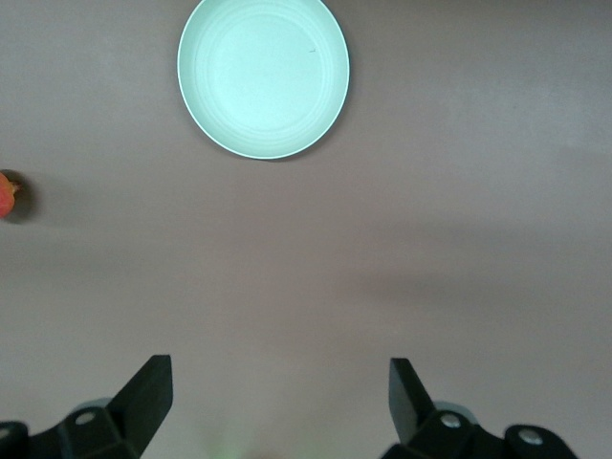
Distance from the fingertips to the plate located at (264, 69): 44.5 cm.
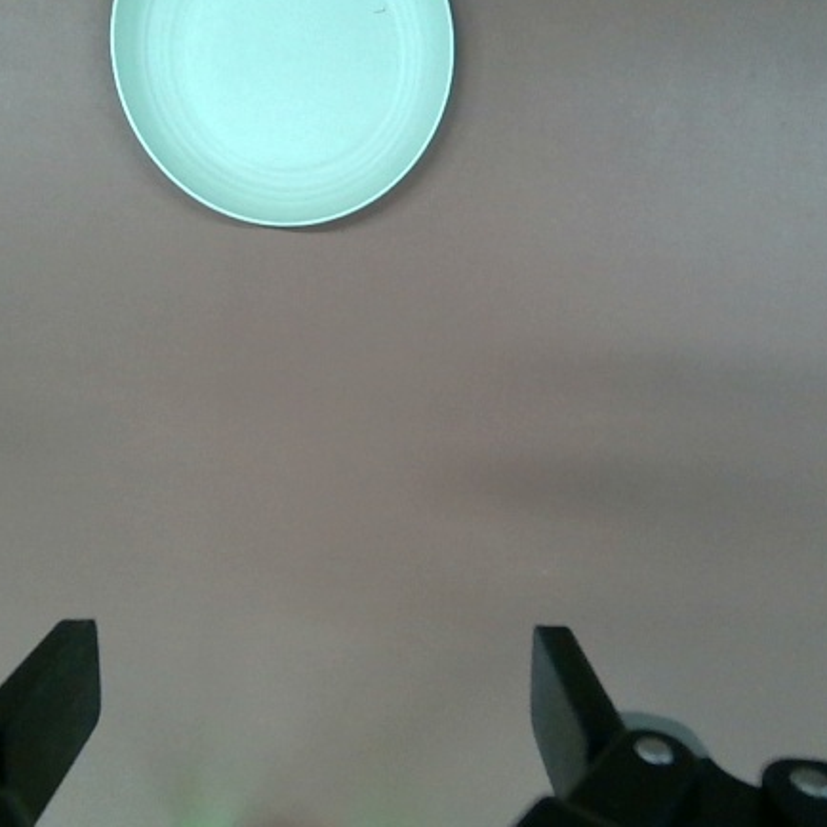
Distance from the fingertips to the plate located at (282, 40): 44.6 cm.
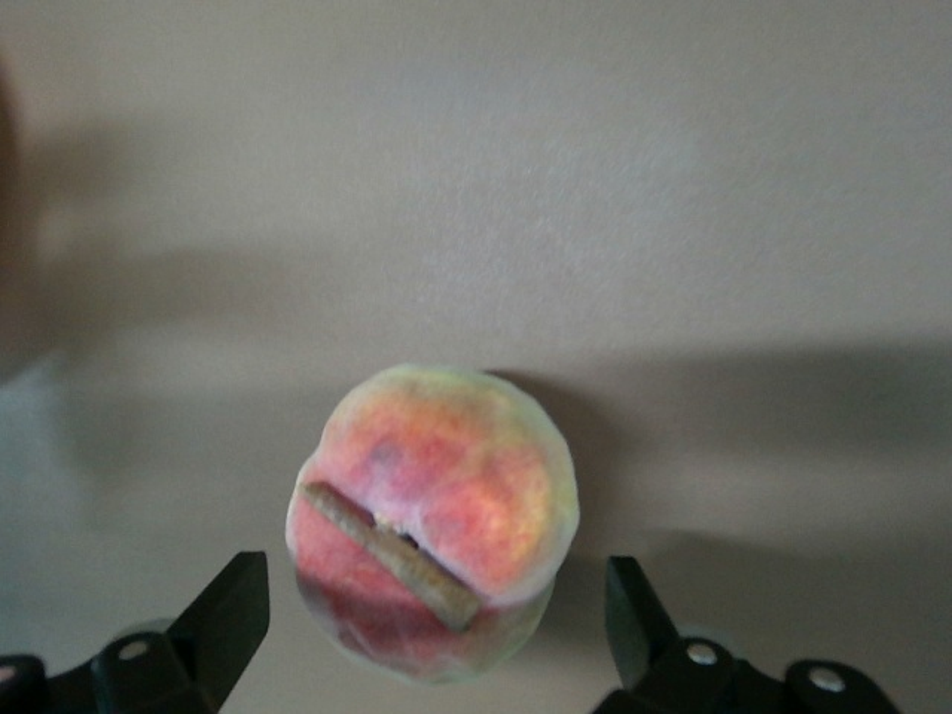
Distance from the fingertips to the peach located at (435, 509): 3.7 cm.
